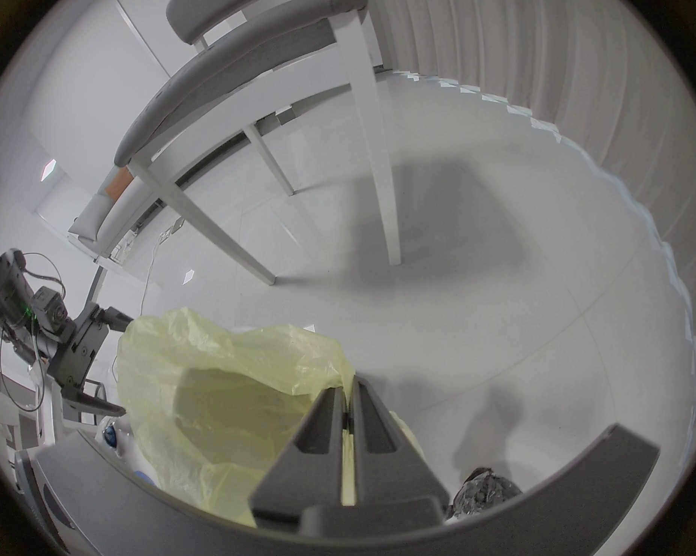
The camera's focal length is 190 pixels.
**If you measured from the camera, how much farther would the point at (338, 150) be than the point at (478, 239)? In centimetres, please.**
35.3

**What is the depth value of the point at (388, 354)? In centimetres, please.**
35.0

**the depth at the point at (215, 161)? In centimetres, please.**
141.2

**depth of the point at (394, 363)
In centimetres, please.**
34.0

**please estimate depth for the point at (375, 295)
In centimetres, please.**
41.2

